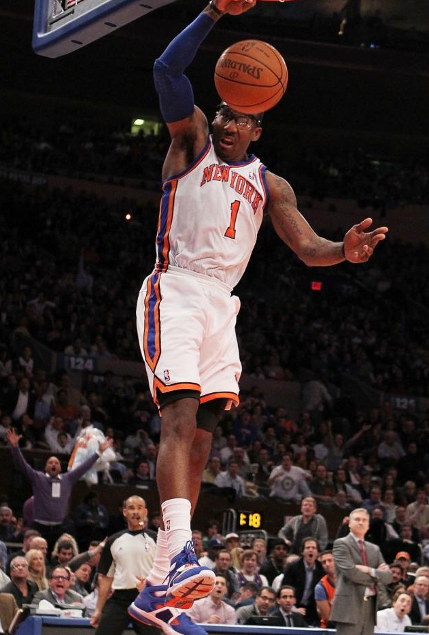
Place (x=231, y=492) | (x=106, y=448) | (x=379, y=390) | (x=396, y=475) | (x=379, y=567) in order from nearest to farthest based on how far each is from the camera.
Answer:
(x=379, y=567), (x=106, y=448), (x=231, y=492), (x=396, y=475), (x=379, y=390)

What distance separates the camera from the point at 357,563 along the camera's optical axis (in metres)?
10.3

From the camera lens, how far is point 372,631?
9.97m

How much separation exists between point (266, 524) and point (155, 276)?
12.0m

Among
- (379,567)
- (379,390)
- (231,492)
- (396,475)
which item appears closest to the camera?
(379,567)

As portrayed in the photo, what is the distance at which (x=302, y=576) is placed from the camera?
12.2 meters

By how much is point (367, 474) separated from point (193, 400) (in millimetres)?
14847

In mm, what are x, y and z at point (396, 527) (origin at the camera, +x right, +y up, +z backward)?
(2632, -3050, -16735)

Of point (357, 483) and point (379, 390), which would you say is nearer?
point (357, 483)

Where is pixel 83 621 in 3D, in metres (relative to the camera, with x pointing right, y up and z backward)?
(-1.00, -2.33, -8.89)

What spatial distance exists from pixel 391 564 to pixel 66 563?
461 cm

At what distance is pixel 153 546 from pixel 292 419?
42.4ft

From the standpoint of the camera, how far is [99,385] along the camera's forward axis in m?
19.7

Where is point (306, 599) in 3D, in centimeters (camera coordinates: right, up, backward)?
(96, -295, -1208)

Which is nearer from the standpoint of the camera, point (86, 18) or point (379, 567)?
point (86, 18)

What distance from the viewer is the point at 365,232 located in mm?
4873

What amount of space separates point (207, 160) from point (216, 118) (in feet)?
0.70

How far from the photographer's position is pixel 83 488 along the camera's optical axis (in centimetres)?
1563

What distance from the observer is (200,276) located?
495 centimetres

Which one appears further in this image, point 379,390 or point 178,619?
point 379,390

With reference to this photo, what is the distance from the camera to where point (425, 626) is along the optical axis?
11.4m

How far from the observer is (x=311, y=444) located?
66.8ft

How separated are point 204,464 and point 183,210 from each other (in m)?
1.10
